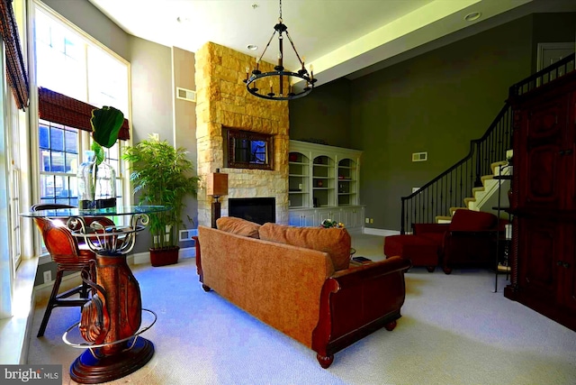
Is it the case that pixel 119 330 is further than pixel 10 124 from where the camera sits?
No

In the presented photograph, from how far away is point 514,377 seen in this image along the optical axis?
176 cm

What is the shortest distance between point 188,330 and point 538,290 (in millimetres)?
3326

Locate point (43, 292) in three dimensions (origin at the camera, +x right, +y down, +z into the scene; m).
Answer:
(-2.60, 1.06, 2.96)

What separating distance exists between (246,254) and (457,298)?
7.86ft

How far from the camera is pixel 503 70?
5613 mm

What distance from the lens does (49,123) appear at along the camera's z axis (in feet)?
10.6

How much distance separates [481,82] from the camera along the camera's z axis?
231 inches

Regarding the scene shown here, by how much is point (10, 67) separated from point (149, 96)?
2721 mm

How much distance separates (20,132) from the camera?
9.28 ft

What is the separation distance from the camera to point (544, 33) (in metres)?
5.31

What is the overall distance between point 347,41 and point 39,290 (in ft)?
17.7

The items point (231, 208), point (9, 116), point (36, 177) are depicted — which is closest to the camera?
point (9, 116)

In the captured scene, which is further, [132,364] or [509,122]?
[509,122]

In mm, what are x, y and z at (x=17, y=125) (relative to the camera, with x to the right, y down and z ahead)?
(-2722, -670, 2797)

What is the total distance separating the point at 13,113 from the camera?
2641mm

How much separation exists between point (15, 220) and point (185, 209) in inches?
93.0

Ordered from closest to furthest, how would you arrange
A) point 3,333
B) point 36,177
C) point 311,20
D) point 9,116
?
point 3,333 → point 9,116 → point 36,177 → point 311,20

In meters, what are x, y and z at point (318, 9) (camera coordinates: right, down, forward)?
(0.41, -2.51, 3.82)

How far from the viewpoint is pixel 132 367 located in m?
1.83

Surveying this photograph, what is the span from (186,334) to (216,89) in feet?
12.7

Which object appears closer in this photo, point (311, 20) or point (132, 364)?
point (132, 364)

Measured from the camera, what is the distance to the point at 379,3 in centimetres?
367
